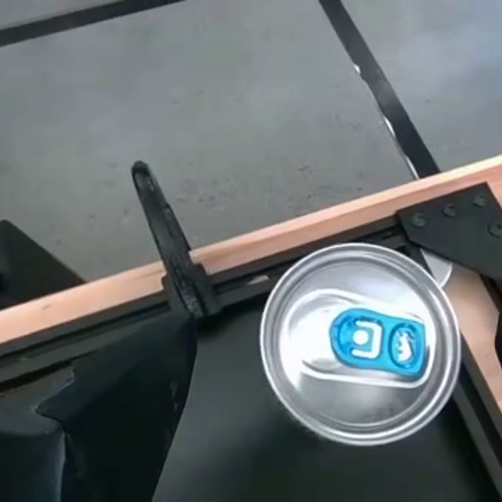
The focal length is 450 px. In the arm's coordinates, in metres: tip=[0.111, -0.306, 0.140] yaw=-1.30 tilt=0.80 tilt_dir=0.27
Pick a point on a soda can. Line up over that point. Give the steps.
Soda can: at (363, 343)
Going straight down, the gripper lands at: (343, 339)
Error right in the picture ~ 0.005 m
Error up in the picture ~ -0.001 m
Picture right, in the arm's axes = (cos(yaw), sin(yaw)) = (cos(-1.30), sin(-1.30)) = (0.267, -0.964)
Picture up, in the arm's axes = (-sin(yaw), cos(yaw)) = (0.964, 0.267)
Move = error right * picture right + error up * picture up = 0.005 * (0.267, -0.964) + (-0.001) * (0.964, 0.267) = (0.000, -0.005) m
Goal = tip + move = (0.111, -0.306) + (0.000, -0.005) = (0.111, -0.311) m
Length of the move = sqrt(0.000**2 + (-0.005)**2) = 0.005 m
Lined up before moving (within 0.02 m)? 0.005 < 0.02, so yes
